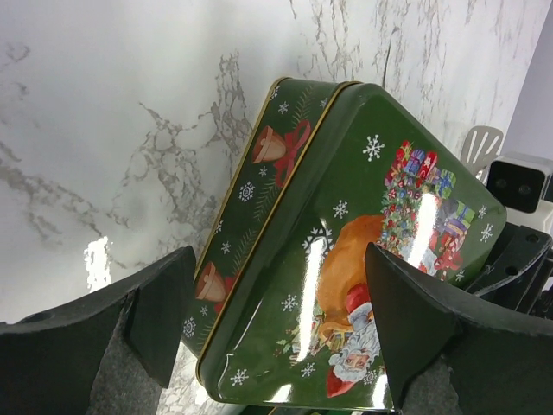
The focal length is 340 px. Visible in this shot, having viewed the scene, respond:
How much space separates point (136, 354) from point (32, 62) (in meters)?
0.102

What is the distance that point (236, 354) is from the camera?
15.3 centimetres

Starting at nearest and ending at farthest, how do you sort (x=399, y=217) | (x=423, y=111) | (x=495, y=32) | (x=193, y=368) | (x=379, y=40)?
(x=399, y=217) < (x=193, y=368) < (x=379, y=40) < (x=423, y=111) < (x=495, y=32)

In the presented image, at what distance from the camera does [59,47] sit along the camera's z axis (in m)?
0.117

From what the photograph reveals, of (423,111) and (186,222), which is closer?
(186,222)

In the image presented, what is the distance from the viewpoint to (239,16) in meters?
0.164

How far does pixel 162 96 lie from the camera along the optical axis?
0.149 metres

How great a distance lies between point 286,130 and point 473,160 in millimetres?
409

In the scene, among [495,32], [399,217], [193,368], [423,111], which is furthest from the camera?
[495,32]

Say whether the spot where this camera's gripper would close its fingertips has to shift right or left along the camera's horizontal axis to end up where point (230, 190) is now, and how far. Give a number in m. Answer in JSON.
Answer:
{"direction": "left", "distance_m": 0.026}

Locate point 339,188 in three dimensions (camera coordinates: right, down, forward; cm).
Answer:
(2.6, -0.9, 15.0)

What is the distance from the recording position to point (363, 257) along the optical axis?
0.169 meters

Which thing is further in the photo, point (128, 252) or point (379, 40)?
point (379, 40)

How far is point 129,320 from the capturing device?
0.279 ft

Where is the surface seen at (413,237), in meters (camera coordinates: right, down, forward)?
(0.073, 0.016, 0.188)

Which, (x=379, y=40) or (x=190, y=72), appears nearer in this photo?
(x=190, y=72)

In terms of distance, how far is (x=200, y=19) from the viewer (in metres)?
0.150

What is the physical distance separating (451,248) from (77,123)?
0.213 meters

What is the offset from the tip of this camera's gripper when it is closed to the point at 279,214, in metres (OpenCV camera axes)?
(0.001, -0.016, 0.001)

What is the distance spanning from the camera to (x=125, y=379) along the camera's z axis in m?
0.083

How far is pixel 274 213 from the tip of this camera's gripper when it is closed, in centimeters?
1.7

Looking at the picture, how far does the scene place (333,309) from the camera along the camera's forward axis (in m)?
0.169

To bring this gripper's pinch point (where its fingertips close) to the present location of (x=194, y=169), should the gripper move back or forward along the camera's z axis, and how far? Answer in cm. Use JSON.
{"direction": "forward", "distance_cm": 2.4}

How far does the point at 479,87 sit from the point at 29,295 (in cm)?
51.8

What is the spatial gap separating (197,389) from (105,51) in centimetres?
20.9

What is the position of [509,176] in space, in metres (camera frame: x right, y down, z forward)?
(0.191, -0.027, 0.281)

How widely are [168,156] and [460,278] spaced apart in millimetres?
205
